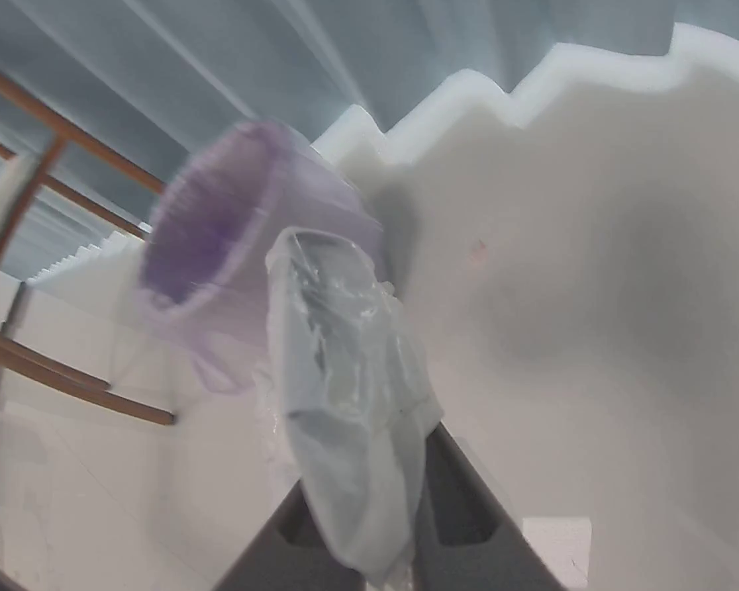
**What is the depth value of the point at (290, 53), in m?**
The z-distance from the camera to the point at (290, 53) is 0.484 m.

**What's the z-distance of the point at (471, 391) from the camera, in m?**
In this image, the depth of the point at (471, 391) is roughly 0.346 m.

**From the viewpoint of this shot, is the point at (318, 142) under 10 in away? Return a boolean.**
false

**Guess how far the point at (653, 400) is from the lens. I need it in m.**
The point at (653, 400) has a depth from the camera of 0.253 m.

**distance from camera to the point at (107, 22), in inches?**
Measured from the camera, the point at (107, 22) is 15.0 in away.

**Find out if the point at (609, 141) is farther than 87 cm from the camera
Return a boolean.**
false

